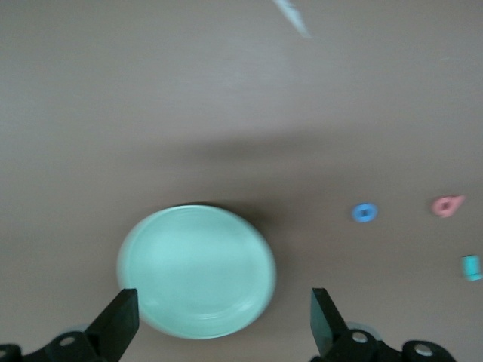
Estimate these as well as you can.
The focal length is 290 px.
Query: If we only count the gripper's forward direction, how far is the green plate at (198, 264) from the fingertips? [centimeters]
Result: Approximately 23.2 cm.
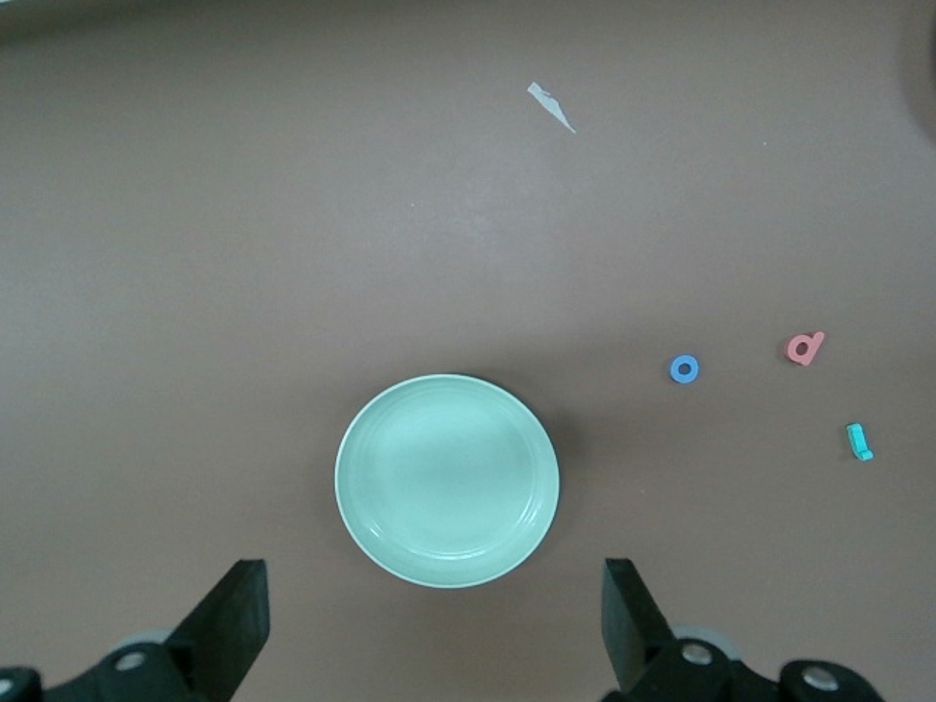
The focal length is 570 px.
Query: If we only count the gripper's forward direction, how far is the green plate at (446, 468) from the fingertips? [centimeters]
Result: Approximately 34.9 cm.
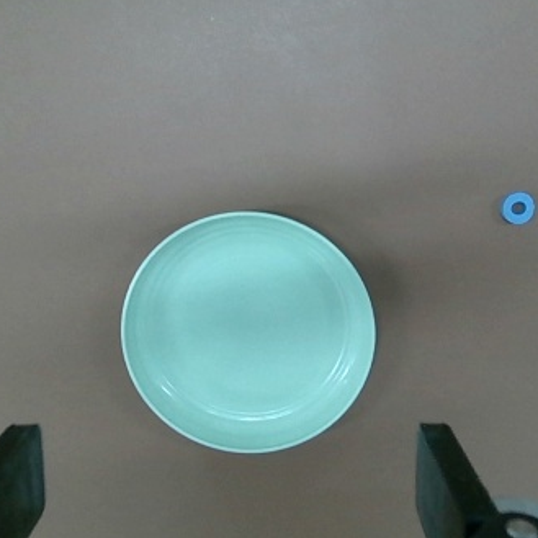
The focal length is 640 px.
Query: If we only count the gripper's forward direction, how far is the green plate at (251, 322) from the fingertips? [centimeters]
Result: Approximately 34.3 cm.
